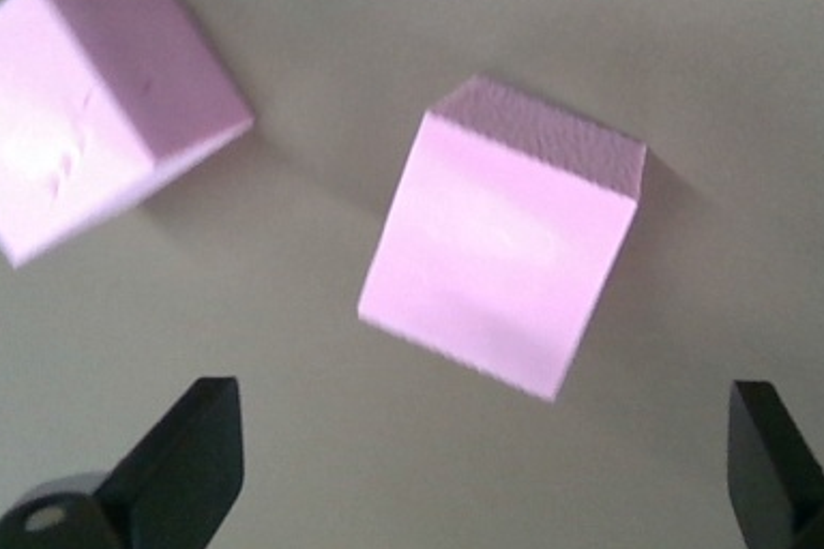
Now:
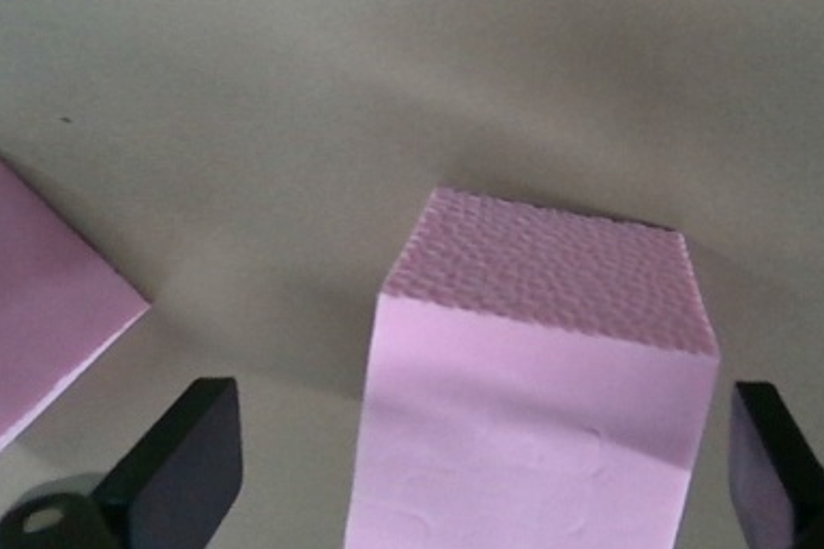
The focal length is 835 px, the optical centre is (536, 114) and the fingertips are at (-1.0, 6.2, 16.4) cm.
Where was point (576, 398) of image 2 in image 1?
[539, 212]
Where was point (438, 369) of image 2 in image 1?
[452, 173]
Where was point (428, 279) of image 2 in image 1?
[458, 114]
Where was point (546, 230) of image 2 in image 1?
[547, 116]
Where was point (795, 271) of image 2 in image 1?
[724, 191]
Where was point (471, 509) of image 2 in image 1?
[454, 274]
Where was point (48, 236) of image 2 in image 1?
[200, 52]
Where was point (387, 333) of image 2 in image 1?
[424, 140]
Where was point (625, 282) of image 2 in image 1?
[591, 153]
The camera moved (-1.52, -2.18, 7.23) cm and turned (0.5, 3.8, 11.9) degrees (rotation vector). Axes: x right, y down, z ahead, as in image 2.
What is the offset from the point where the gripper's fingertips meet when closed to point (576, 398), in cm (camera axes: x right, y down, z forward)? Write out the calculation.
In image 1: (539, 212)
Lens distortion: small
Without the rotation = (539, 212) rotated by (-0.5, -3.8, -11.9) degrees = (505, 222)
Parallax in y = 222 − 398 = -176 px
Pixels from centre = 222 − 114 = 108 px
Depth = (focal length × move down − pixels from centre × move ahead) / parallax = (835 × (-2.18) − 108 × 7.23) / (-176) = (-1820.3 − 780.84) / (-176) = -2601.14 / (-176) = 14.8 cm
Right of the camera = (x − centre x) × depth / focal length = (576 − 536) × 14.8 / 835 = 0.7 cm
Down from the camera = (y − centre y) × depth / focal length = (398 − 114) × 14.8 / 835 = 5.0 cm
From the fingertips = (right, down, depth) − fingertips = (0.7, 5.0, 14.8) − (-1.0, 6.2, 16.4) = (1.7, -1.2, -1.6) cm
If I closed now, would that point be between the fingertips? maybe
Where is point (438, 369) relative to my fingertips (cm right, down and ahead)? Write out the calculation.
In image 1: (452, 173)
Lens distortion: small
Without the rotation = (452, 173) rotated by (-0.5, -3.8, -11.9) degrees = (411, 203)
Parallax in y = 203 − 369 = -166 px
Pixels from centre = 203 − 114 = 89 px
Depth = (focal length × move down − pixels from centre × move ahead) / parallax = (835 × (-2.18) − 89 × 7.23) / (-166) = (-1820.3 − 643.47) / (-166) = -2463.77 / (-166) = 14.8 cm
Right of the camera = (x − centre x) × depth / focal length = (438 − 536) × 14.8 / 835 = -1.7 cm
Down from the camera = (y − centre y) × depth / focal length = (369 − 114) × 14.8 / 835 = 4.5 cm
From the fingertips = (right, down, depth) − fingertips = (-1.7, 4.5, 14.8) − (-1.0, 6.2, 16.4) = (-0.7, -1.7, -1.6) cm
If I closed now, would that point be between the fingertips? no
